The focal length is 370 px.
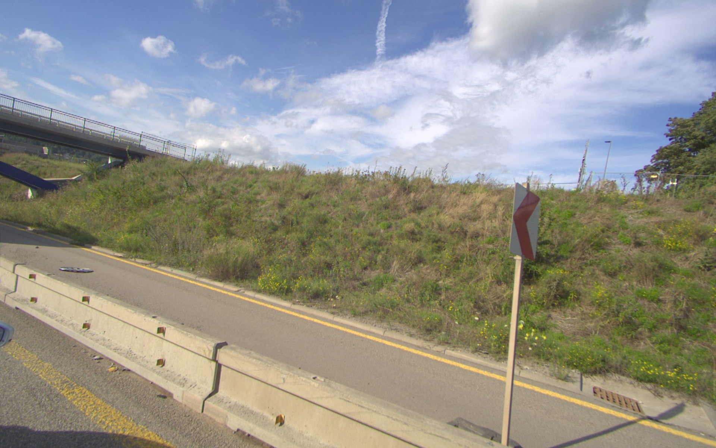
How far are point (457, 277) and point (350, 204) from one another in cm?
670

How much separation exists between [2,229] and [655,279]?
2058 centimetres

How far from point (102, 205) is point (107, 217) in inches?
27.0

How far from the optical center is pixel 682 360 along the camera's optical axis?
238 inches

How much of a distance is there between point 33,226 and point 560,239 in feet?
64.4

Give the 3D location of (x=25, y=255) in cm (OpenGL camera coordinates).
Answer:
(-790, -49, -869)

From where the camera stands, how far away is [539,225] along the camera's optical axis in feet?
9.71

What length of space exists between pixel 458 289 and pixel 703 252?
5704mm

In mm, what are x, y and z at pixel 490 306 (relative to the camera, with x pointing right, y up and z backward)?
(2744, -1459, -7687)

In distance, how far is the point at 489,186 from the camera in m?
14.1

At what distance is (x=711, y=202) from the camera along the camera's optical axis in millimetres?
10596

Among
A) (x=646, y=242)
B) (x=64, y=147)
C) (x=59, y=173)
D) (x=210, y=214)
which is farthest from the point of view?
(x=59, y=173)

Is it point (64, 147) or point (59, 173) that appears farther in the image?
point (59, 173)

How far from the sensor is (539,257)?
302 centimetres

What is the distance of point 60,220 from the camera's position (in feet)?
50.5

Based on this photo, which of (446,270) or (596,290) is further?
(446,270)

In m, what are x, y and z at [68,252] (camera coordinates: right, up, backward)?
(-8.06, -0.49, -10.19)

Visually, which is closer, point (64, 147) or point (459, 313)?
point (459, 313)

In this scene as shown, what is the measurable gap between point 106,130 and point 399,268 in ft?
123

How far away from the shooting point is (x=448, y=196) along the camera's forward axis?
1400 cm

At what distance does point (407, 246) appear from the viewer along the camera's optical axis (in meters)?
10.4

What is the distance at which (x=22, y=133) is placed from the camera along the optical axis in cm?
3238

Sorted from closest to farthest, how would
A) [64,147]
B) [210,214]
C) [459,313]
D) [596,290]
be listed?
1. [459,313]
2. [596,290]
3. [210,214]
4. [64,147]
